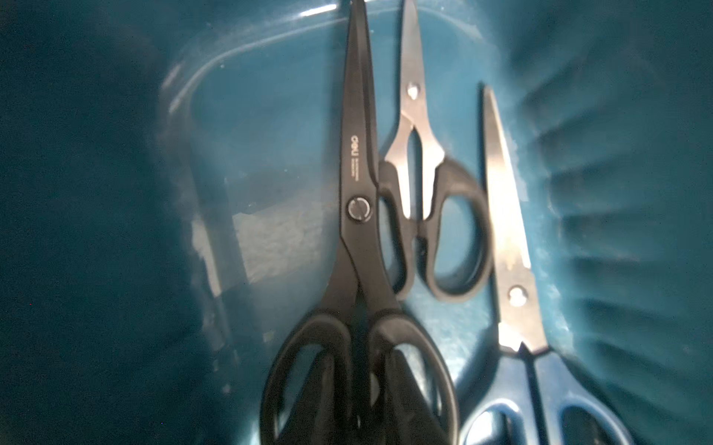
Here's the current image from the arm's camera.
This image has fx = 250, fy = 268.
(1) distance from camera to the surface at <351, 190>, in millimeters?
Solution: ~92 mm
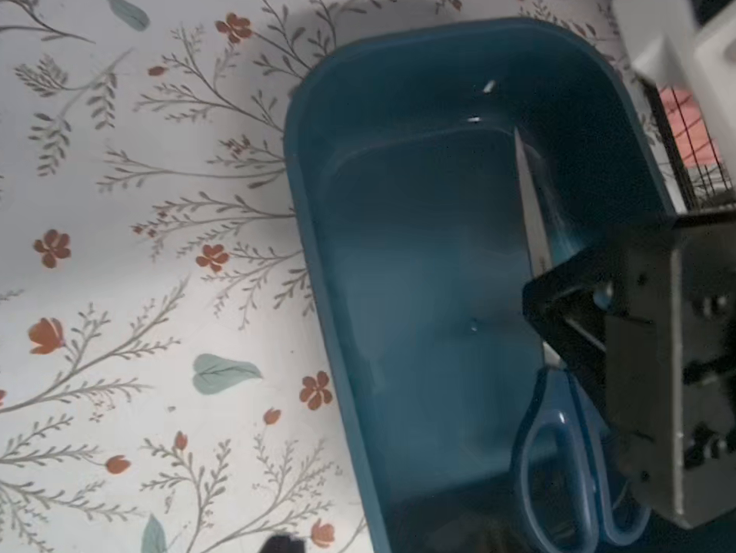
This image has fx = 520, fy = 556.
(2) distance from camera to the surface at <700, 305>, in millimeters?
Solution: ~113 mm
